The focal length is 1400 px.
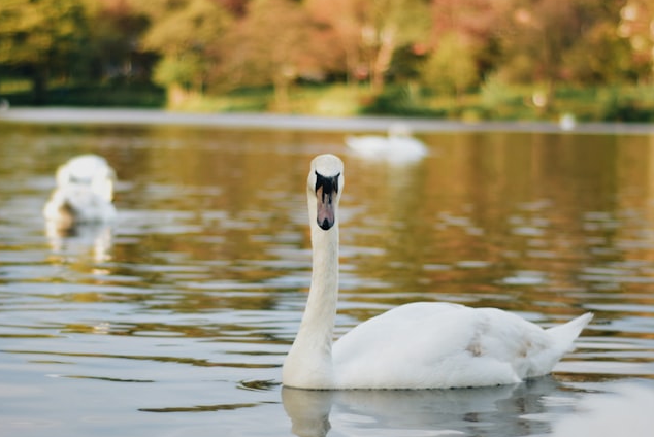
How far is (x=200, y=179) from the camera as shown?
22.1 metres

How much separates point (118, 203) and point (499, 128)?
34.0m

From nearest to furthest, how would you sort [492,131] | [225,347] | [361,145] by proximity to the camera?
[225,347] → [361,145] → [492,131]

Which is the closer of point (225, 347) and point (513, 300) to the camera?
point (225, 347)

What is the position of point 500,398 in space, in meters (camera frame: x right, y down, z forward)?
(0.79, 0.81, 6.42)

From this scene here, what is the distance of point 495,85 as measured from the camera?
60415 mm

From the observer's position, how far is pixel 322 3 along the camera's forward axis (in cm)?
6662

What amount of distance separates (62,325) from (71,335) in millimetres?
371

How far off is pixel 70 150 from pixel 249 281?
20.0 meters

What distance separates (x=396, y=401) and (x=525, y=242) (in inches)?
302

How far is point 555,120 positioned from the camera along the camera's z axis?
56.7 metres

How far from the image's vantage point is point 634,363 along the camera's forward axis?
738 cm

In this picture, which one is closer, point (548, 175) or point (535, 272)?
point (535, 272)

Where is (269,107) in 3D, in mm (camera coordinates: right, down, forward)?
(-2757, -5345, 67539)

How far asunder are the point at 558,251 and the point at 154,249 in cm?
368

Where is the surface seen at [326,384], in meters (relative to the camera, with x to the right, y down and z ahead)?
(0.00, 0.74, 6.29)

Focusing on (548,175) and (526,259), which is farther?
(548,175)

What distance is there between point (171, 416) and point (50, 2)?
67.1 metres

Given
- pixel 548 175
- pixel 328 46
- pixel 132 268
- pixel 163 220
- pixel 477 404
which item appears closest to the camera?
pixel 477 404

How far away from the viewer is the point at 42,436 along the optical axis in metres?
5.51

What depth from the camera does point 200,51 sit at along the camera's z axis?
71872mm

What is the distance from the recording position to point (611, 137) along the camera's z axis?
1691 inches

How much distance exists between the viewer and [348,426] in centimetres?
579
